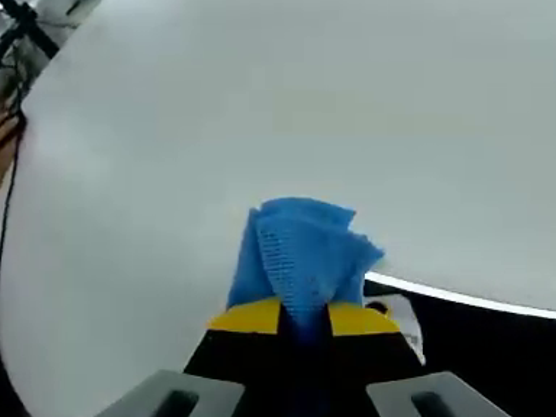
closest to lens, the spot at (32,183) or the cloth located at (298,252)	cloth located at (298,252)
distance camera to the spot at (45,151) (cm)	26.4
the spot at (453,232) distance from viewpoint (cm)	12.9
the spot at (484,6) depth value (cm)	16.4
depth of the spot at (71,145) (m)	0.247
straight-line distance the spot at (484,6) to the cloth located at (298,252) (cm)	24.2
